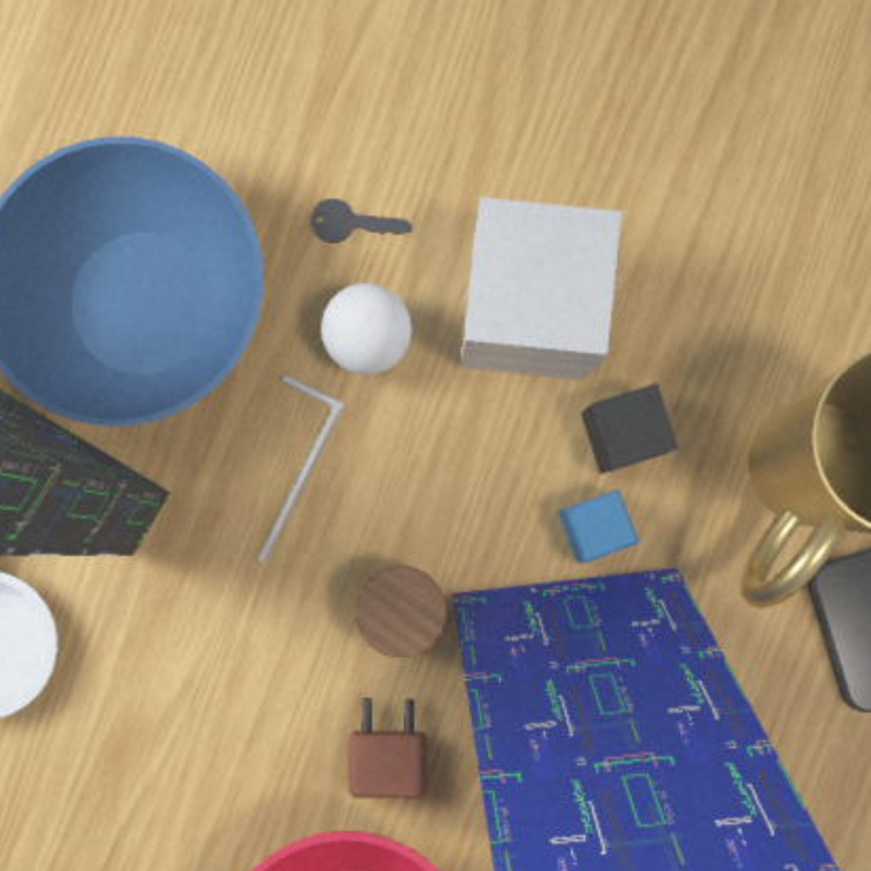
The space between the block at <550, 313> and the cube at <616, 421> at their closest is 1.4 centimetres.
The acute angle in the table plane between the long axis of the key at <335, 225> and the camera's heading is 79 deg.
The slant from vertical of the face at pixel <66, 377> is 39 deg.
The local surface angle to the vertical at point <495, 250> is 90 deg.
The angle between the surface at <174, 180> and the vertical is 30 deg.
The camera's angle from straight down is 7 deg.
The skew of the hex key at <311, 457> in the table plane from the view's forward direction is 22 deg.
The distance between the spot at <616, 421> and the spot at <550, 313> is 5.7 centimetres.
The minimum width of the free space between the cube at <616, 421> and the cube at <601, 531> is 0.9 centimetres.
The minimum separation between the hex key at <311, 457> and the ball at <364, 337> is 1.7 centimetres.
